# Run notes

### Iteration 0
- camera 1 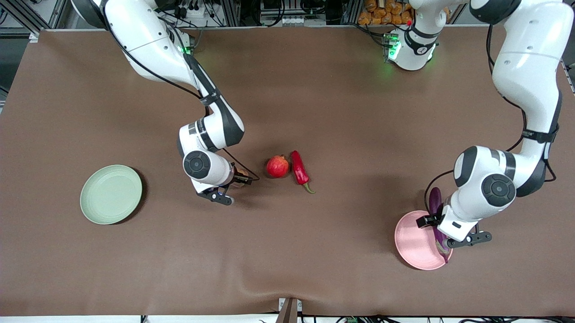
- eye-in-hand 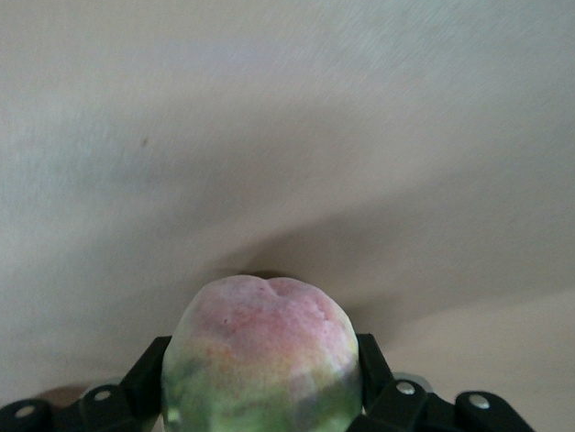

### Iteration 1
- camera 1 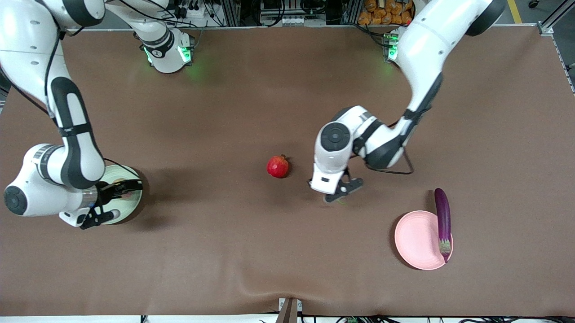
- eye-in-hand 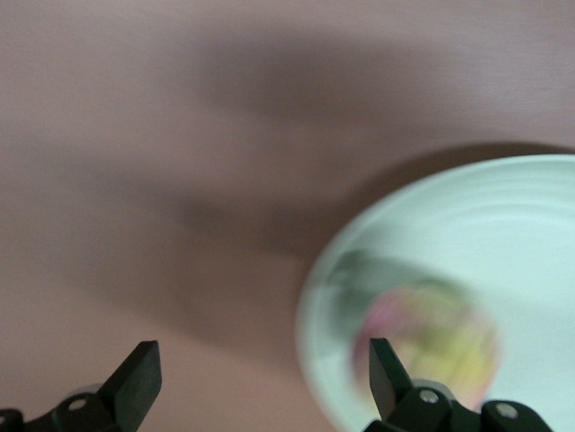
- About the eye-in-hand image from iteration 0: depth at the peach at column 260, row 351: 11.9 cm
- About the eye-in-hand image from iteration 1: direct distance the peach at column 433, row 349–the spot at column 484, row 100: 12.2 cm
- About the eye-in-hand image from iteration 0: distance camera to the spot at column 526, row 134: 14.3 cm
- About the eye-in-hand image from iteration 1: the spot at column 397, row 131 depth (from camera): 18.5 cm
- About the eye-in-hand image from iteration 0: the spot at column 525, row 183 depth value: 15.0 cm
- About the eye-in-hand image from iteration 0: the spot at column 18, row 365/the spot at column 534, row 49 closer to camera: the spot at column 534, row 49
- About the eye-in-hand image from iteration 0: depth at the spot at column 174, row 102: 14.2 cm
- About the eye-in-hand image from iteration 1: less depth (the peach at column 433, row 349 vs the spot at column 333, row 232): the peach at column 433, row 349
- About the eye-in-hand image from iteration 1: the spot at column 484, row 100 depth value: 16.8 cm
